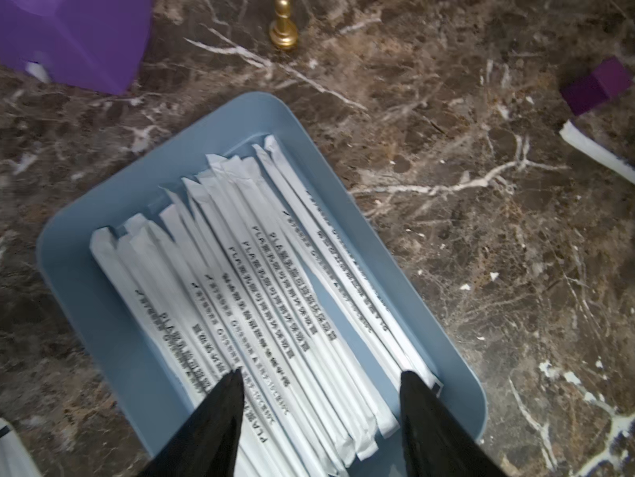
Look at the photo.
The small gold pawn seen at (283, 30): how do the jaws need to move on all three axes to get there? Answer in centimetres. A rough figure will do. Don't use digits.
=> three centimetres to the left, thirteen centimetres up and twenty-two centimetres forward
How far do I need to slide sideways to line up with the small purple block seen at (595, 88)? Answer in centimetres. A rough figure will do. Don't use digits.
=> twenty-five centimetres to the right
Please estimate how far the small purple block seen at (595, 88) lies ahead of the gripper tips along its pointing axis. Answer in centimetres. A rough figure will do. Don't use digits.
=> twenty centimetres
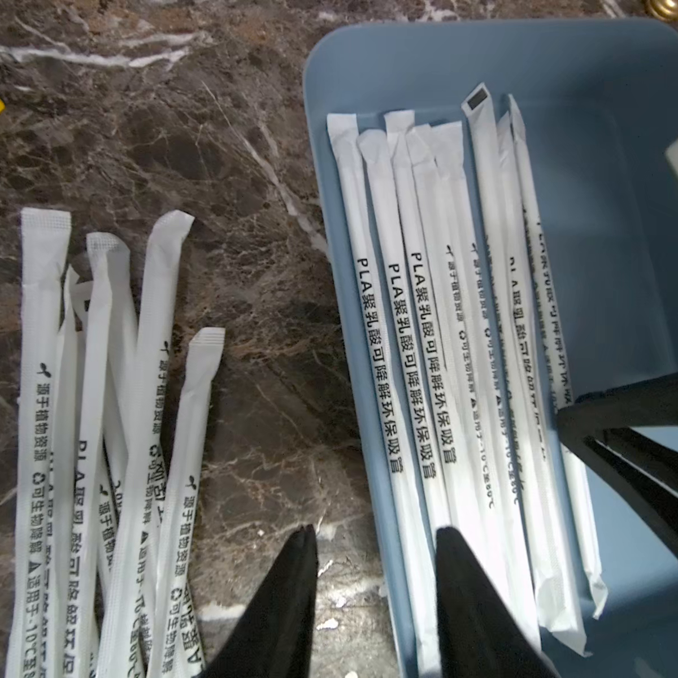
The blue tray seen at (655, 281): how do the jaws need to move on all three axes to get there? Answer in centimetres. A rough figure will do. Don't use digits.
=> fifteen centimetres to the right, two centimetres up and thirteen centimetres forward
